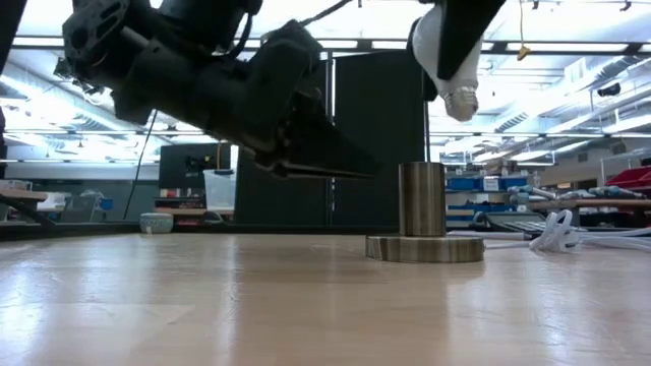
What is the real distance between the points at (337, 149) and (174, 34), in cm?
16.9
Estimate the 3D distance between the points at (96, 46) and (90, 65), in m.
0.025
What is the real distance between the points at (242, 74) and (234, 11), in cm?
5.3
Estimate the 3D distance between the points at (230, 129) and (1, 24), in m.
0.336
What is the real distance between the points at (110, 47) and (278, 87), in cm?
18.1
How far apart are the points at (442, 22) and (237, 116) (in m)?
0.182
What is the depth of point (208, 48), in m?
0.273
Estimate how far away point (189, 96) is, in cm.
25.1
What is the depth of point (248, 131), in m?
0.185
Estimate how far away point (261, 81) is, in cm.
18.6
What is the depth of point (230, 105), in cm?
25.0
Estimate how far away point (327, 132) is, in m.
0.254
